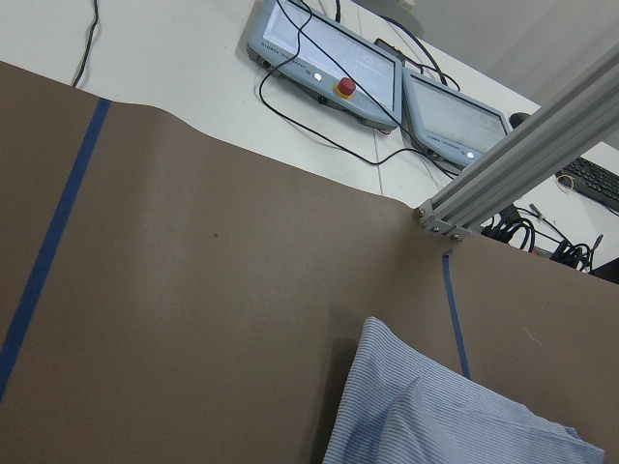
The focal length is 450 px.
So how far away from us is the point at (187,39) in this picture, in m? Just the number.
0.686

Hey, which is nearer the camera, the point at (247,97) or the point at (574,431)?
point at (574,431)

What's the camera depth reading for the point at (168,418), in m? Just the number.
0.306

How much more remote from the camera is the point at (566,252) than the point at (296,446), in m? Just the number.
0.469

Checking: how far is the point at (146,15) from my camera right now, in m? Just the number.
0.668

